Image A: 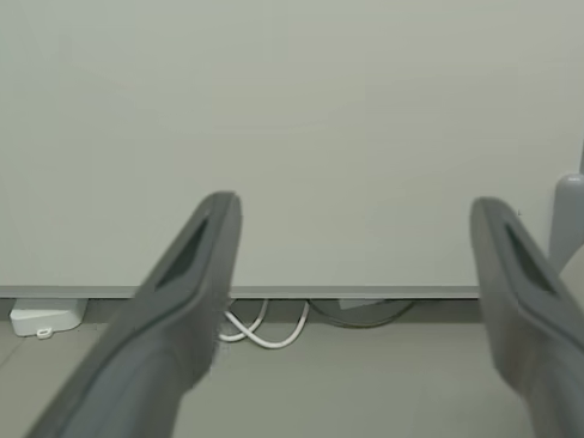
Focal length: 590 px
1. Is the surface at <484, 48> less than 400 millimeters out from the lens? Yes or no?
no
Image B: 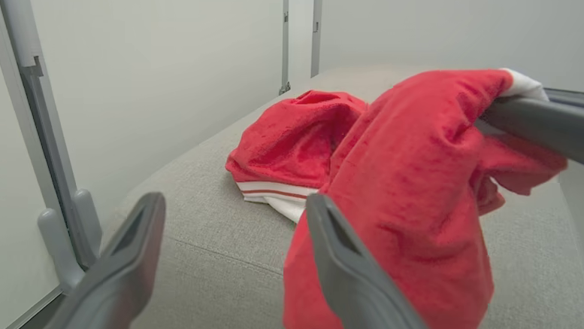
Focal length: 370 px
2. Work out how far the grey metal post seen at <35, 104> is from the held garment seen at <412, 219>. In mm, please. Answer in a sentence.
The distance from the grey metal post seen at <35, 104> to the held garment seen at <412, 219> is 652 millimeters.
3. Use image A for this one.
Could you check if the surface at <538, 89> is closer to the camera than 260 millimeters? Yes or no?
no
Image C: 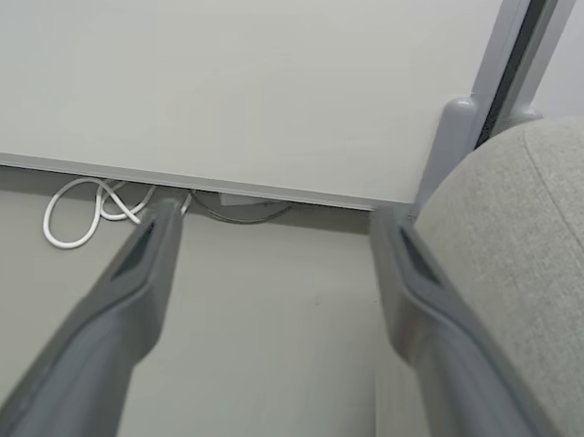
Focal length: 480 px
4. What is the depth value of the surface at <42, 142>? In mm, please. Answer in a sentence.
The image puts the surface at <42, 142> at a depth of 638 millimeters.
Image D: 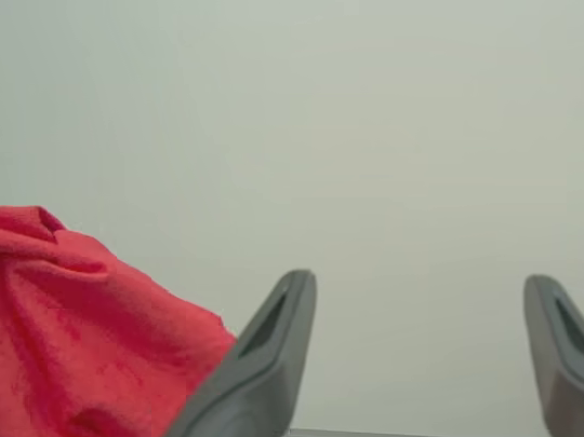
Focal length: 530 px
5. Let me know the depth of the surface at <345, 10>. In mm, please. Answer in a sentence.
From the lens, the surface at <345, 10> is about 633 millimeters away.
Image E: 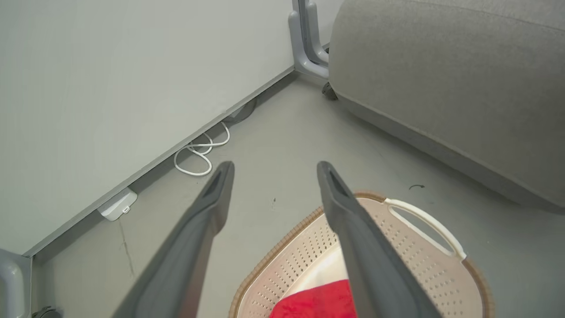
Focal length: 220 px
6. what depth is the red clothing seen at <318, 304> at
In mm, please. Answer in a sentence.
The z-distance from the camera to the red clothing seen at <318, 304> is 355 millimeters.
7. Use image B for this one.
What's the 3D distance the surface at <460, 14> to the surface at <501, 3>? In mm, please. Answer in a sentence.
The straight-line distance between the surface at <460, 14> and the surface at <501, 3> is 113 millimeters.
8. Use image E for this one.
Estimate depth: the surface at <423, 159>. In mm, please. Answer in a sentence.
Measured from the camera, the surface at <423, 159> is 520 millimeters away.
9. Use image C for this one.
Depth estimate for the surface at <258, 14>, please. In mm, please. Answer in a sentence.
The camera sees the surface at <258, 14> at a depth of 519 millimeters.
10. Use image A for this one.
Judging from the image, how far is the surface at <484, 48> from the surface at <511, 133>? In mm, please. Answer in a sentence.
From the surface at <484, 48> to the surface at <511, 133> it is 105 millimeters.
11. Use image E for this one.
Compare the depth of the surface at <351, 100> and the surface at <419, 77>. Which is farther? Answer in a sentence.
Comparing how far the surface at <351, 100> and the surface at <419, 77> are from the camera, the farther is the surface at <351, 100>.
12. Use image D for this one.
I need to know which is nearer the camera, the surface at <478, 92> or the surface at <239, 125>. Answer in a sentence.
Of the surface at <478, 92> and the surface at <239, 125>, the one in front from the camera's view is the surface at <478, 92>.
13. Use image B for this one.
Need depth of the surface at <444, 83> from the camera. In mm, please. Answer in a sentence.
The surface at <444, 83> is at a depth of 158 millimeters.
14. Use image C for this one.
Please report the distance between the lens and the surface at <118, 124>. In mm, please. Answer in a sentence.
Along the camera's viewing axis, the surface at <118, 124> is 614 millimeters out.
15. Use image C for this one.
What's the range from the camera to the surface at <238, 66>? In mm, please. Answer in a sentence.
The distance between the lens and the surface at <238, 66> is 557 millimeters.
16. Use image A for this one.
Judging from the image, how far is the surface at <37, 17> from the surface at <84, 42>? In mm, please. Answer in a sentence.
The estimated distance from the surface at <84, 42> to the surface at <37, 17> is 54 millimeters.
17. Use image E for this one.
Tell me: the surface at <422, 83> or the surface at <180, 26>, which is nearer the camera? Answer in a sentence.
Between the surface at <422, 83> and the surface at <180, 26>, the one that comes first in depth is the surface at <422, 83>.
